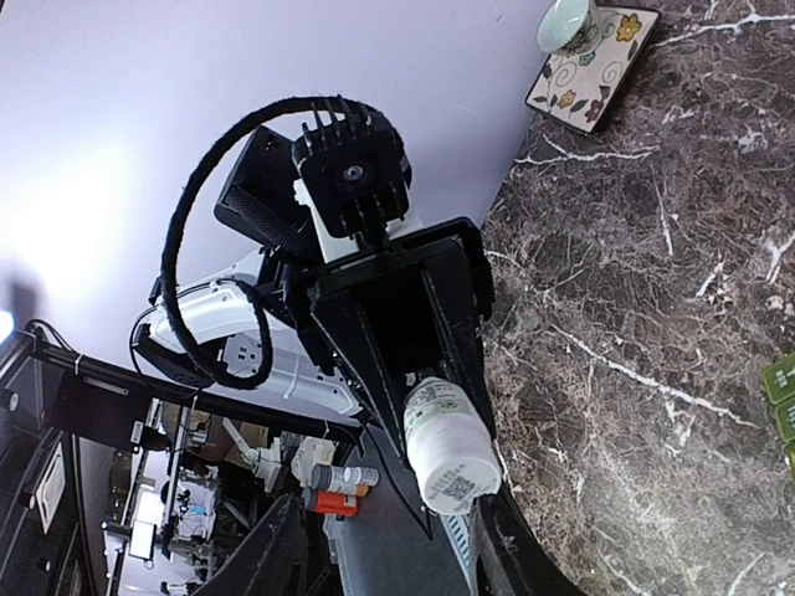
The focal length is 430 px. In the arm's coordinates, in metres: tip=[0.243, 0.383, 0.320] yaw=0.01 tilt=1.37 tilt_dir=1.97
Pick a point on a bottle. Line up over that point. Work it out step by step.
Bottle: pixel (449, 441)
Going straight down, the gripper lands at: (757, 496)
Offset right in the picture ≈ -0.008 m
Offset up in the picture ≈ 0.026 m
Picture right, in the arm's axes = (cos(yaw), sin(yaw)) = (cos(0.01), sin(0.01)) = (1.000, 0.010)
Picture up, in the arm's axes = (-sin(yaw), cos(yaw)) = (-0.010, 1.000)
Move = offset right · picture right + offset up · picture up = -0.008 · (1.000, 0.010) + 0.026 · (-0.010, 1.000) = (-0.008, 0.026) m
New position = tip + move = (0.243, 0.383) + (-0.008, 0.026) = (0.235, 0.409) m
Length of the move = √((-0.008)² + 0.026²) = 0.027 m
Lined up before moving (within 0.02 m)? 0.027 ≥ 0.02, so no
